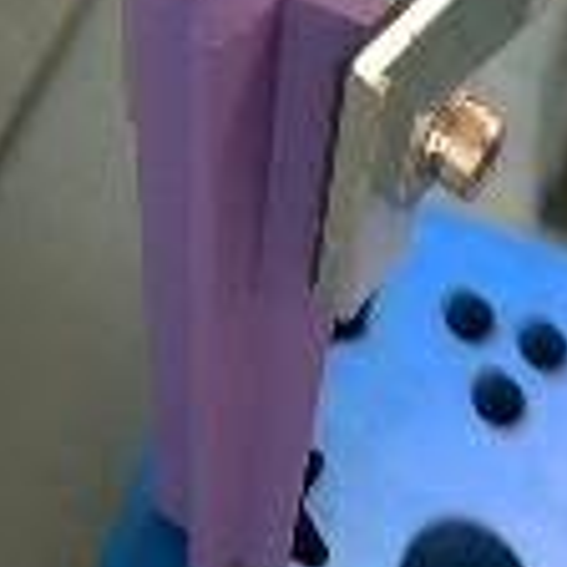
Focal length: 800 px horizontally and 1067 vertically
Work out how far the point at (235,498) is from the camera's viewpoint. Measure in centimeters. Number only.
20.0
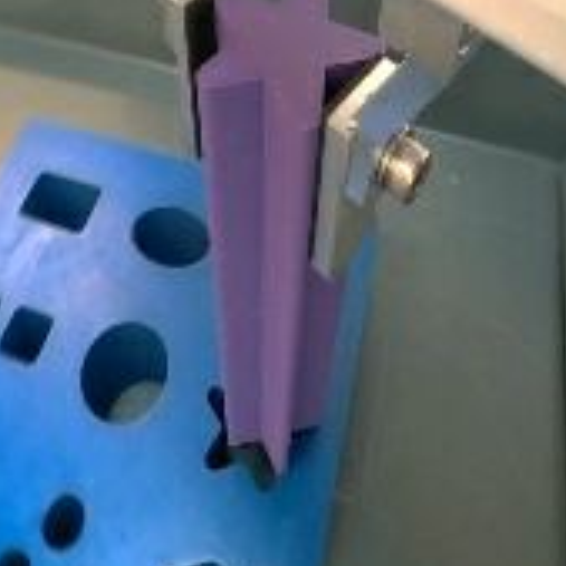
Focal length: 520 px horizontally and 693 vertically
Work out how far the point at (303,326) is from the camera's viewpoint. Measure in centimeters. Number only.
16.1
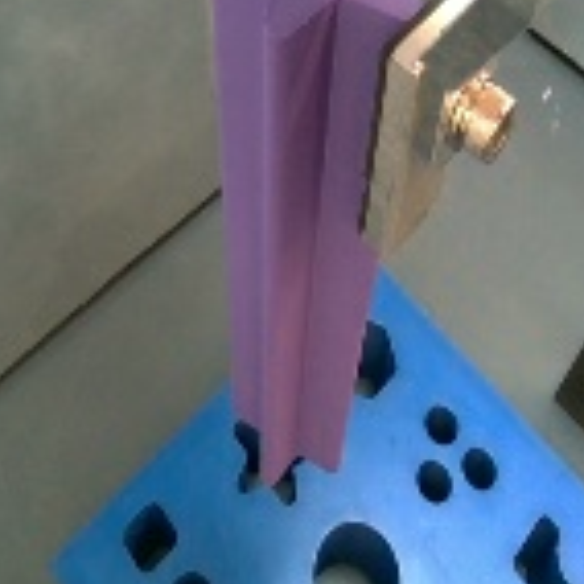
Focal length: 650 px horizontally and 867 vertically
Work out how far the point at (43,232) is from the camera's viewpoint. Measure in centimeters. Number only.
42.1
